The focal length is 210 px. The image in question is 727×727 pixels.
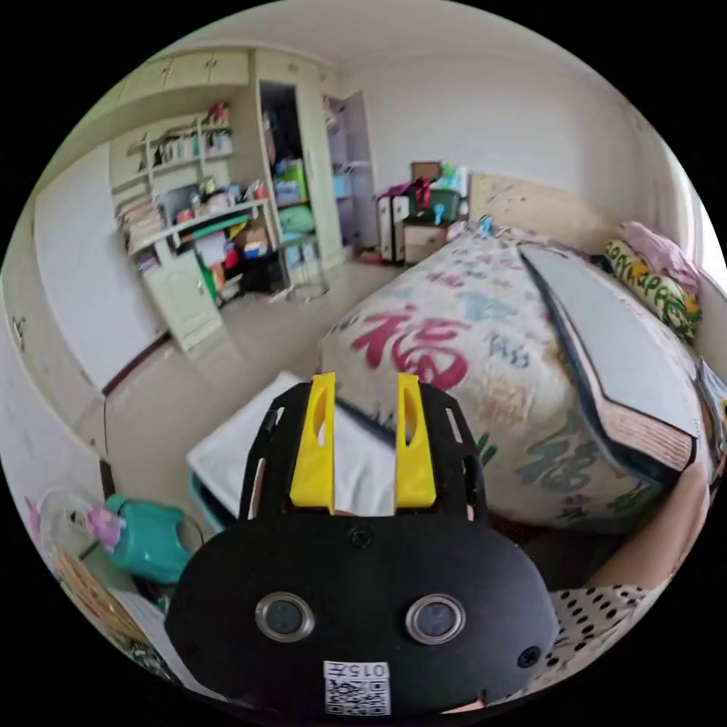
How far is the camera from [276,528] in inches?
1.79

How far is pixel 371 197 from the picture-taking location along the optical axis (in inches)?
93.47

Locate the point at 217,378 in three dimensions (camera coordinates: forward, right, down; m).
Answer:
(1.255, -1.030, 0.054)

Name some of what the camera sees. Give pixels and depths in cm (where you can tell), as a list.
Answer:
- white short sleeve (225, 453)
- bed (485, 356): 35.2 cm

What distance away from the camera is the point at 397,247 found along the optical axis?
2323 mm

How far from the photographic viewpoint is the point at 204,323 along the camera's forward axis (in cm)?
160.5

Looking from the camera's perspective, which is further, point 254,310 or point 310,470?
point 254,310

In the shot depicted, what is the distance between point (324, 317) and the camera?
5.577 ft

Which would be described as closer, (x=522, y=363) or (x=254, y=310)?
(x=522, y=363)

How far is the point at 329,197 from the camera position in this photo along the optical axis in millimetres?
2138

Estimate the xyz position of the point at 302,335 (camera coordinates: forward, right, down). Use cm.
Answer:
(153.2, -48.4, -25.7)

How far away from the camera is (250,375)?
4.122 ft

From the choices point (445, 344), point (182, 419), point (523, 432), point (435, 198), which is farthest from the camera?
point (435, 198)

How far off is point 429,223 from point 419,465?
2.497m

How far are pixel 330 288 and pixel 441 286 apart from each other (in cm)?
177.6

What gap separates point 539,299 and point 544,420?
49.7cm

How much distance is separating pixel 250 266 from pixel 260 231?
0.397m

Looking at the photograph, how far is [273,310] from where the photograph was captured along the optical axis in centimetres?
191.6
